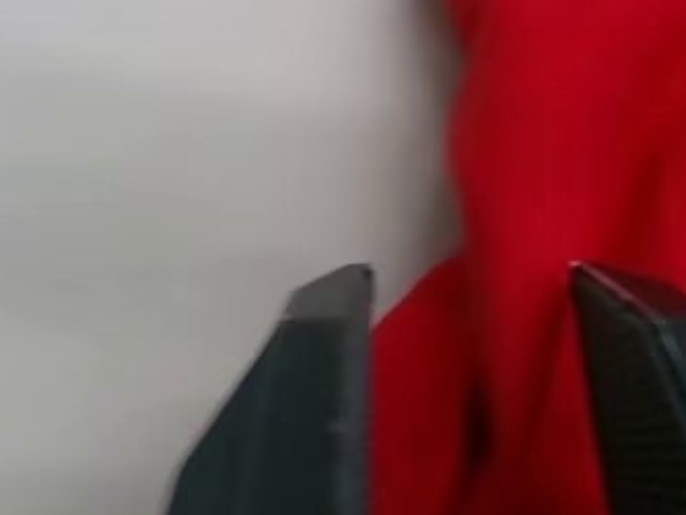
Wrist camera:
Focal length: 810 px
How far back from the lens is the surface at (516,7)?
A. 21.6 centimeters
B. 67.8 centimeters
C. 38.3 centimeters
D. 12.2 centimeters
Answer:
D
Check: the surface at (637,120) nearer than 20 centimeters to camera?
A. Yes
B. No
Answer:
A
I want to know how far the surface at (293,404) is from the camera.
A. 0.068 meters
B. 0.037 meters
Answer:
A
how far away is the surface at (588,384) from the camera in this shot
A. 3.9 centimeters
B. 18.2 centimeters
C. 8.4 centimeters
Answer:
C
